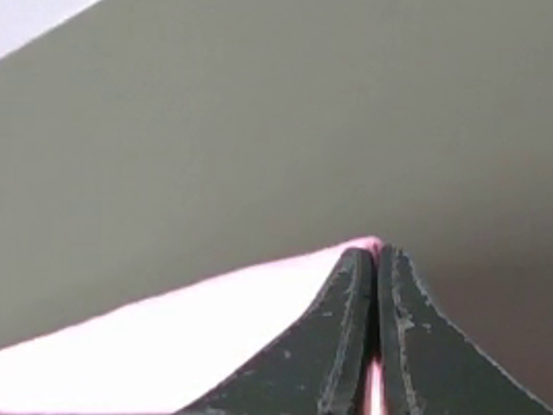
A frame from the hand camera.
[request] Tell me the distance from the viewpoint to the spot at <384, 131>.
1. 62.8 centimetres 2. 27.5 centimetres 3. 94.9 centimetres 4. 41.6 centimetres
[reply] 2. 27.5 centimetres
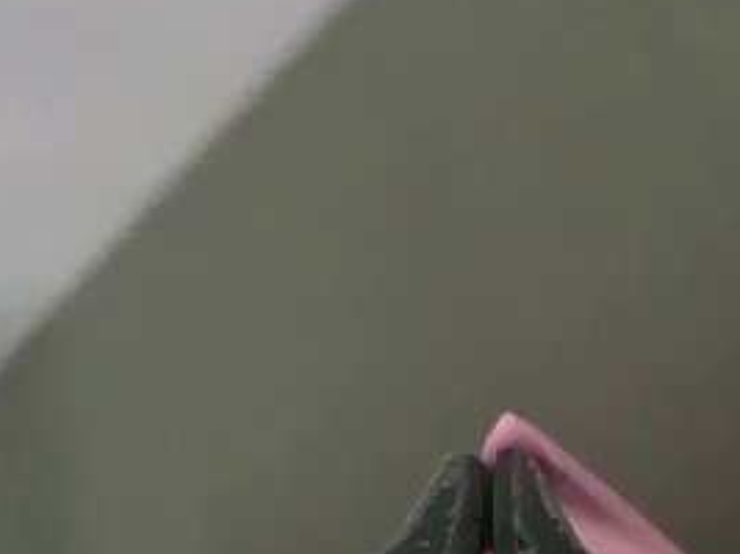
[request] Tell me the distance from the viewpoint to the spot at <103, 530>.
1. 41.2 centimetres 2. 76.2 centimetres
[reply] 2. 76.2 centimetres
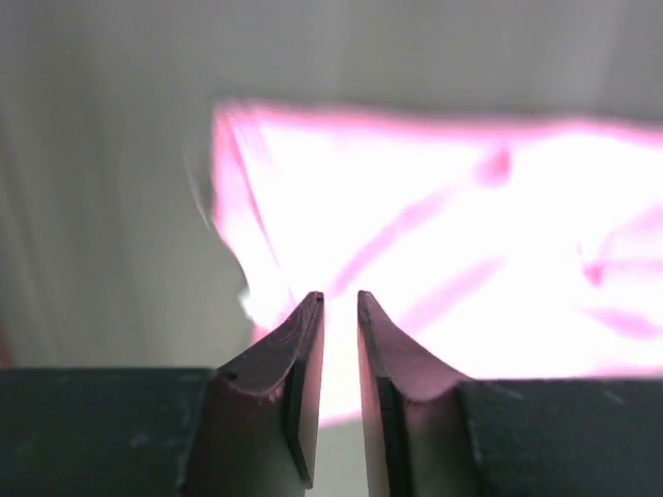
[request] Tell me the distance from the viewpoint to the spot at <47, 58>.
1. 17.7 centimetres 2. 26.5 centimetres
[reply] 1. 17.7 centimetres
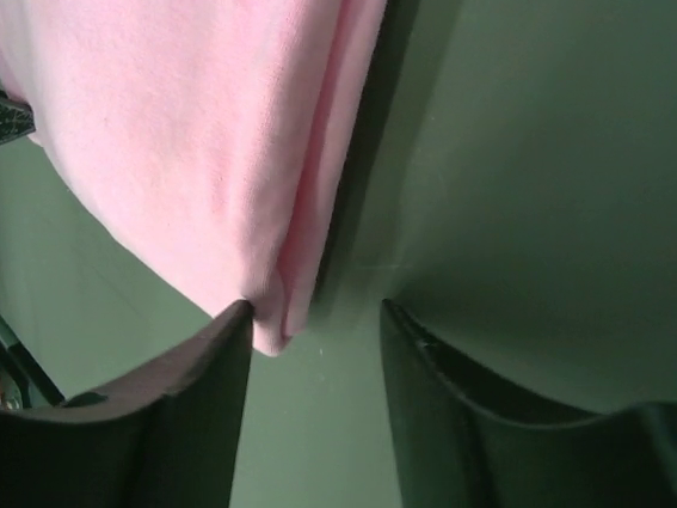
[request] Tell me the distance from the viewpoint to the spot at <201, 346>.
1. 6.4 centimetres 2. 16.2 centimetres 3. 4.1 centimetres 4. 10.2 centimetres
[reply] 4. 10.2 centimetres
